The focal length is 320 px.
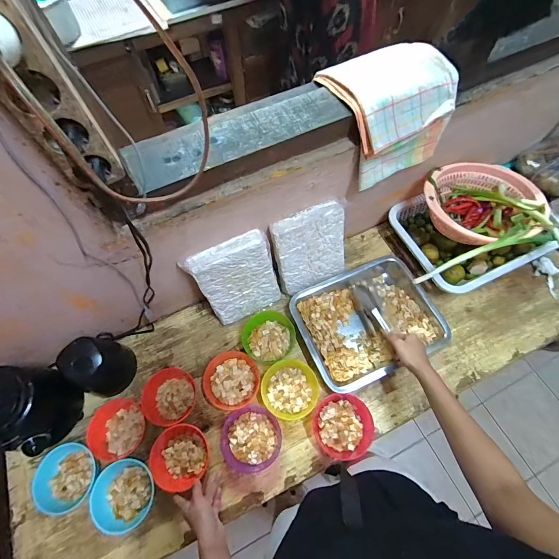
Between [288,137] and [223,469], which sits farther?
[223,469]

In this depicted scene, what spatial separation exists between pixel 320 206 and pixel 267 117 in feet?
0.670

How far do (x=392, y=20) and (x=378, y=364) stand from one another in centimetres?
181.4

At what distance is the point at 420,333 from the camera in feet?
2.293

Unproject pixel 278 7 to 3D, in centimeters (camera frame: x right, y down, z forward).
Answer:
(-0.4, -109.5, 127.0)

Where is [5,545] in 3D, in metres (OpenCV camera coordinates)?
(-0.492, 0.477, 0.566)

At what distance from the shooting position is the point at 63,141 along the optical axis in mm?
254

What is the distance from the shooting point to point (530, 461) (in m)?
1.196

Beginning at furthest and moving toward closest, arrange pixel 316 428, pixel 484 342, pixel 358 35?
pixel 358 35 → pixel 484 342 → pixel 316 428

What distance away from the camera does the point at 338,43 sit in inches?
48.26

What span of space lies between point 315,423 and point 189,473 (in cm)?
25.8

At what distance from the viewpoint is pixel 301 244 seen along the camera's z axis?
66.4 centimetres

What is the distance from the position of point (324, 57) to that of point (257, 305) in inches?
42.89

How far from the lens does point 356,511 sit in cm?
37.7

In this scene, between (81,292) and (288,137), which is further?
(81,292)

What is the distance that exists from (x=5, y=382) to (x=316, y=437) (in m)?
0.571

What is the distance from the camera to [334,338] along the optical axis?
71.5 centimetres

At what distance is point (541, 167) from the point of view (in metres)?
0.827

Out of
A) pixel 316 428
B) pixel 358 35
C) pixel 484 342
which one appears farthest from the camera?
pixel 358 35

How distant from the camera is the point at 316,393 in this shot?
66.1 cm

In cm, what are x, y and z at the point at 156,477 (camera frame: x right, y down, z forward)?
(-22.3, 36.0, 57.3)

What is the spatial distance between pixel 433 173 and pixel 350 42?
855mm

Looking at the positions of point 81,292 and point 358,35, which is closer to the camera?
point 81,292
